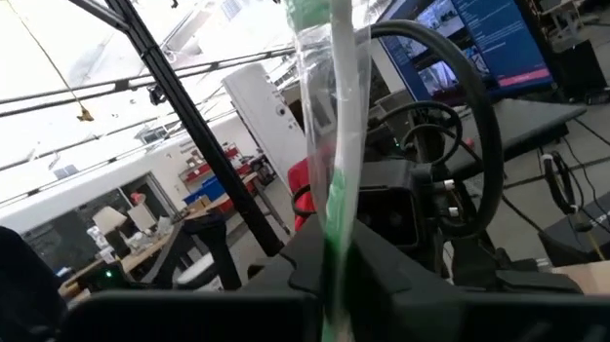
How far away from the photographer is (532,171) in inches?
98.59

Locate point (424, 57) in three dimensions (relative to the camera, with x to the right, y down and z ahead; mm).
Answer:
(408, -392, 1087)

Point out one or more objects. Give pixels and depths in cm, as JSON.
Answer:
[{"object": "handle", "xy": [334, 226], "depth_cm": 8.2}]

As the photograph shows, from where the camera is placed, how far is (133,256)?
2.991 meters

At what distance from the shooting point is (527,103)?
1.063m

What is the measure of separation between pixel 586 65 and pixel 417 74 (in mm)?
2943

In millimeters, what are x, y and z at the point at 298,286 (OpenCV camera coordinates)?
(-1, 22, 60)

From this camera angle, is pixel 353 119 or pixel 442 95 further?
pixel 442 95

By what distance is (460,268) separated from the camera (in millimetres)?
505

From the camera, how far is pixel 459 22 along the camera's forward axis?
0.828 m

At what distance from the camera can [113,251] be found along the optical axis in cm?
304.5

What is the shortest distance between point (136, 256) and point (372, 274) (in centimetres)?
337.8

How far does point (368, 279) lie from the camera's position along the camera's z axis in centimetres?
7.4

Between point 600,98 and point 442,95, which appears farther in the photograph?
point 600,98

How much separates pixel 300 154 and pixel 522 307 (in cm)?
463.1

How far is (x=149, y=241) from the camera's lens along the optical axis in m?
3.097

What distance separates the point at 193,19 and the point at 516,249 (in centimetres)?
380.4
